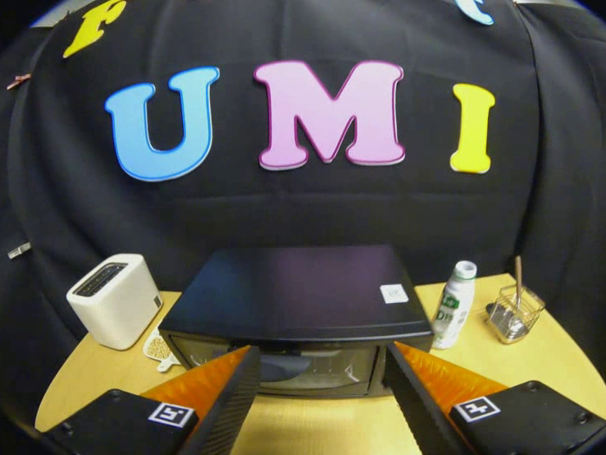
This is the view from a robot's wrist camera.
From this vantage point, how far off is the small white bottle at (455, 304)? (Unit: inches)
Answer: 13.9 in
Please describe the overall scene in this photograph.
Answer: A black oven-like appliance stands on a light wood-toned table, with a white toaster to its left and a white bottle and a small wire basket to its right. Behind the table hangs a dark backdrop decorated with large colourful letters. The orange and black fingers of a gripper extend into the view from the bottom of the picture.
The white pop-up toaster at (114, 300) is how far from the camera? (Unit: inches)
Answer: 17.3 in
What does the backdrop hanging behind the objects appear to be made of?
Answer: Black fabric.
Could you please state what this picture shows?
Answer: The picture shows a gripper facing a table that holds a black oven-like appliance, a white toaster, a white bottle and a wire basket, in front of a dark backdrop with colourful letters.
